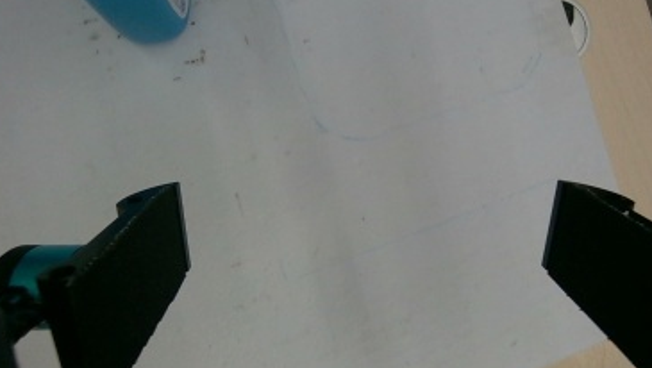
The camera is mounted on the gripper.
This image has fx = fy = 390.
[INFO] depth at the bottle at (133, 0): 0.186 metres.
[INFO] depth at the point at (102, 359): 0.065 metres.
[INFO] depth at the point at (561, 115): 0.281 metres.
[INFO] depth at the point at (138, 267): 0.077 metres.
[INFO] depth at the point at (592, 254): 0.084 metres.
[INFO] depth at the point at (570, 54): 0.282 metres.
